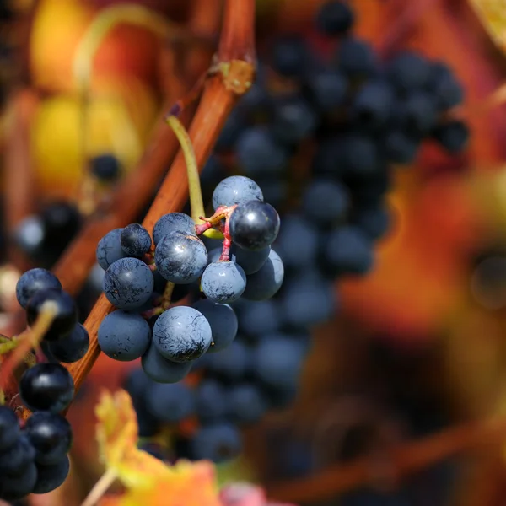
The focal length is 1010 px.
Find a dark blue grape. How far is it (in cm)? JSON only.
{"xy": [182, 334], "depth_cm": 22.4}
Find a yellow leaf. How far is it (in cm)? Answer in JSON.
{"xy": [125, 444], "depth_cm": 26.0}
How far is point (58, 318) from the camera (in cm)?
21.2
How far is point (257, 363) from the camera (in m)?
0.325
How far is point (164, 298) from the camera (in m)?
0.238
